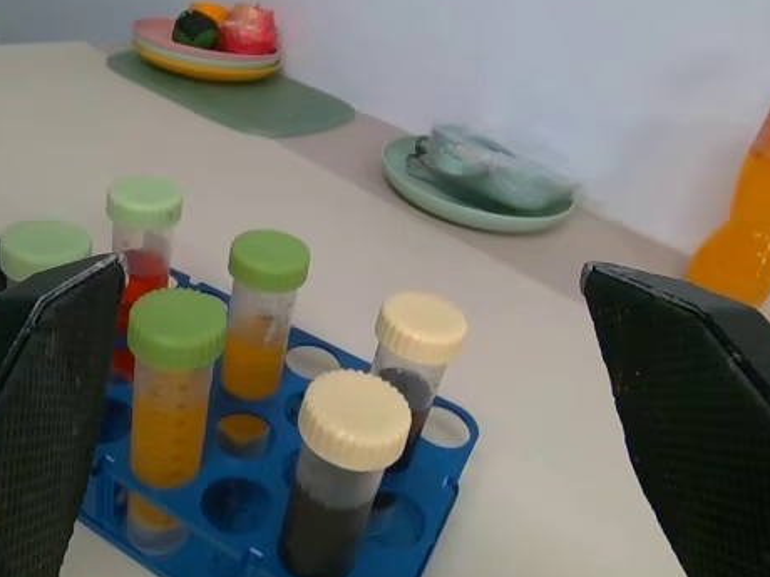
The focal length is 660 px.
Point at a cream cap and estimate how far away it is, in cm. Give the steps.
Pixel: (355, 418)
Opposite edges: (302, 407), (406, 433)
Span in pixels = sqrt((406 - 302)**2 + (433 - 407)**2) = 107 px
Real span ~ 3.3 cm
Depth = focal length * real span / span in pixels = 660 * 3.3 / 107 = 20.4 cm
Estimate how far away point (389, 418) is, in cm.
20.5
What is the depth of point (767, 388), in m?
0.064
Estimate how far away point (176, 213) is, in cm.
30.1
